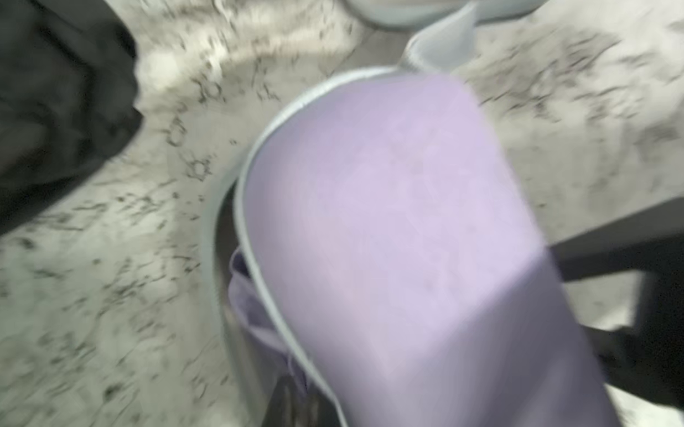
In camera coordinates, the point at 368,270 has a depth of 8.3 cm.
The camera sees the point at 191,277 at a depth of 11.5 cm.
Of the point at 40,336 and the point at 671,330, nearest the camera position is the point at 40,336.
